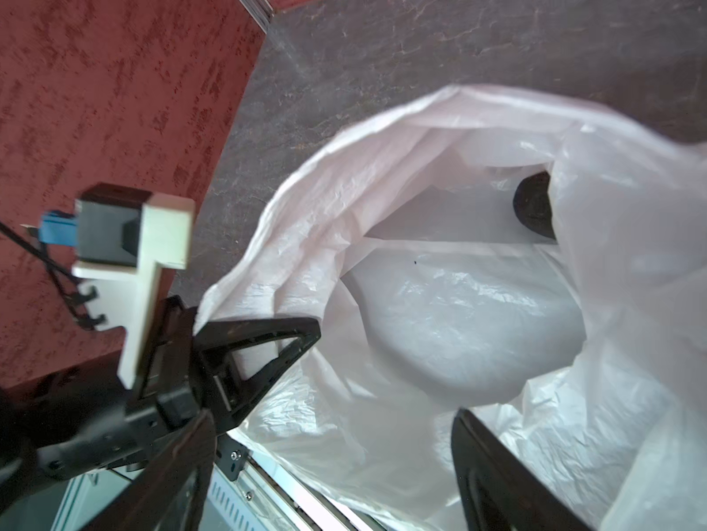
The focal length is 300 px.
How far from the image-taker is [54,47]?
16.73 inches

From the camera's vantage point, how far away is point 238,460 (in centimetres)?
42.1

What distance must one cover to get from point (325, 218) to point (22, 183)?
58.6cm

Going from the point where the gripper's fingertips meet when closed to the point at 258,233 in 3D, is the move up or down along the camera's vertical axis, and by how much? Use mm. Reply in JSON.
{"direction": "up", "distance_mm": 64}

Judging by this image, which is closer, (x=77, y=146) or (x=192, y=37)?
(x=77, y=146)

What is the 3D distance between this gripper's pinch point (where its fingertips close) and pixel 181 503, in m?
0.042

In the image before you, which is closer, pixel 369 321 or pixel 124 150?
pixel 369 321

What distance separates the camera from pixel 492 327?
0.320m

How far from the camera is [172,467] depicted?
69 mm

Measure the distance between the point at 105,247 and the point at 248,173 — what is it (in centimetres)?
48.1

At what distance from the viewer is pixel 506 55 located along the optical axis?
1.245 ft

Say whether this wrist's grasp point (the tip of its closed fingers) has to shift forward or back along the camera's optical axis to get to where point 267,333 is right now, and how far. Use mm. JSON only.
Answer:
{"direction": "forward", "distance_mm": 85}

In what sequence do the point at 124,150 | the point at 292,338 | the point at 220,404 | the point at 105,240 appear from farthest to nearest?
the point at 124,150 > the point at 292,338 > the point at 220,404 > the point at 105,240

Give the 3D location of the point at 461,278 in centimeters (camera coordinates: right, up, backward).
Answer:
(11.9, -1.3, -34.5)

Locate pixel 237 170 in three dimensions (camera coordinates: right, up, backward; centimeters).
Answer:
(-24.2, 18.3, -59.1)

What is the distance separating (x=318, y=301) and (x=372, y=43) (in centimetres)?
47.4

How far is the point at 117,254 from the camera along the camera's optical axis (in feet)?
0.429

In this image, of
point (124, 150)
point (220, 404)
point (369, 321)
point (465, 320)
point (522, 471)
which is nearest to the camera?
point (522, 471)

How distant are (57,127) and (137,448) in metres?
0.571

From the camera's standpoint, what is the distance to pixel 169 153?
0.601 meters

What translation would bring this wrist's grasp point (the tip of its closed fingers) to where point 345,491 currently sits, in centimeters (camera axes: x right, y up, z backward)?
(0.3, -9.9, -11.6)

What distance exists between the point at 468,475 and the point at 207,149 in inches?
29.85

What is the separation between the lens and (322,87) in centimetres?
52.6

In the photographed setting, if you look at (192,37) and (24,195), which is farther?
(192,37)

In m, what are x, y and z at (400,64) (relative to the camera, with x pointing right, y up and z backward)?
(0.069, 0.287, -0.454)

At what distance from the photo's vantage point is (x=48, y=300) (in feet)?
1.617

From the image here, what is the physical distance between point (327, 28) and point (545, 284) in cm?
56.1
